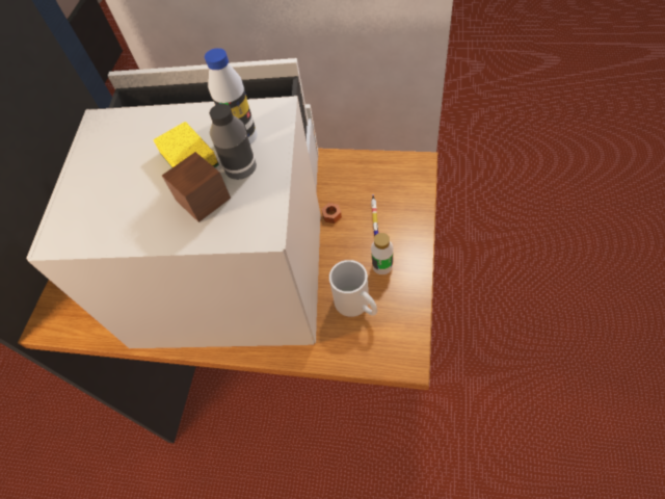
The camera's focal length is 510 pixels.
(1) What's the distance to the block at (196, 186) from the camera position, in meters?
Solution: about 0.686 metres
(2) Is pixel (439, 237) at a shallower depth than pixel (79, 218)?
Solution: no
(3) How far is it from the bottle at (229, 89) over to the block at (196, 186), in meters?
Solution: about 0.145 metres
